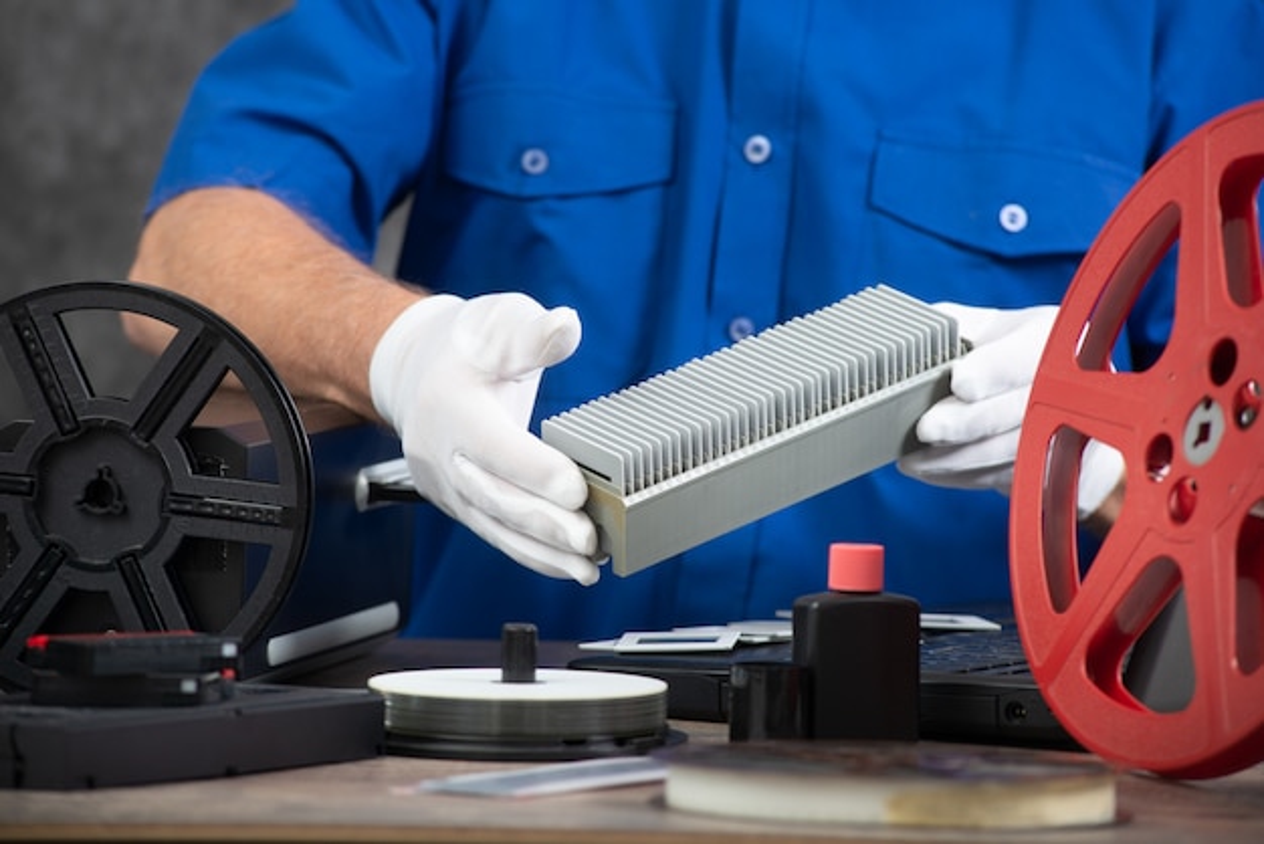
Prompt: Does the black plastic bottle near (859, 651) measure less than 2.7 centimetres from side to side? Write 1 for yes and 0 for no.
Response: 0

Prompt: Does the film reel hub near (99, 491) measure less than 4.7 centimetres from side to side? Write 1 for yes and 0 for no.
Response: 0

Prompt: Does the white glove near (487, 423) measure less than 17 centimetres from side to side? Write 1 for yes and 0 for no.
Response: 1

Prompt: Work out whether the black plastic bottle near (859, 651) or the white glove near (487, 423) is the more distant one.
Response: the white glove

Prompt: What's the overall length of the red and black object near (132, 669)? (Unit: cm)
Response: approx. 7.8 centimetres

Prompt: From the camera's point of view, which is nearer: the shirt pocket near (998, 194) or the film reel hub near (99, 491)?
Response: the film reel hub

